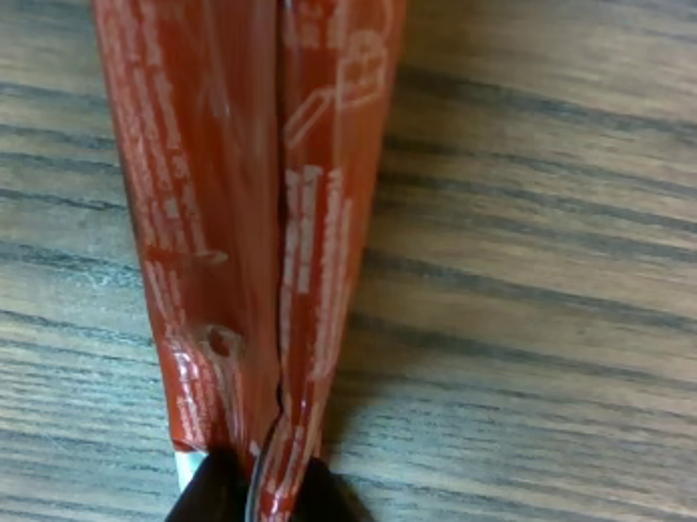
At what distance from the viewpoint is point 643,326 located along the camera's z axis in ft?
0.282

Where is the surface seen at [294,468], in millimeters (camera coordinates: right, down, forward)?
(-7, 27, 84)

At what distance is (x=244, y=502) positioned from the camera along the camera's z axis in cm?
8.5

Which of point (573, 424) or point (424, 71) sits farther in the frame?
point (573, 424)

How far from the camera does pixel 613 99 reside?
2.76 inches

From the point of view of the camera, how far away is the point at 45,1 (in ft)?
0.201

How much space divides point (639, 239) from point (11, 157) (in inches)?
2.87

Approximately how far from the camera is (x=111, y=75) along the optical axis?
0.062 m

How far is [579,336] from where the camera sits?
0.284 feet

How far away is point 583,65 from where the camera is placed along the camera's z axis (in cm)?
6.8

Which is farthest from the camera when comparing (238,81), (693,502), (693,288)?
(693,502)

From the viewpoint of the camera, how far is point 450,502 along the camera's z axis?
0.104 meters

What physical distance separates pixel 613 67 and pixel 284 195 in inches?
1.39

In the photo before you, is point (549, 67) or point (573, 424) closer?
point (549, 67)

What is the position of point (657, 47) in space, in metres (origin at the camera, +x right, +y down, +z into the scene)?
(0.030, -0.021, 0.067)

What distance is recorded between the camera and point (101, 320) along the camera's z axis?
0.272 feet

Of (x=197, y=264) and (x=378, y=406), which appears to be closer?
(x=197, y=264)

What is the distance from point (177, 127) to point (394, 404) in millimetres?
50

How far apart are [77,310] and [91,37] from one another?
3.6cm

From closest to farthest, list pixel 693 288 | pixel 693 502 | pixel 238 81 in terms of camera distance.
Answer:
pixel 238 81, pixel 693 288, pixel 693 502

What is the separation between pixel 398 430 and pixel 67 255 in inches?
2.04

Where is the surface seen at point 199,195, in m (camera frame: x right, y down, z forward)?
(-0.016, -0.007, 0.067)
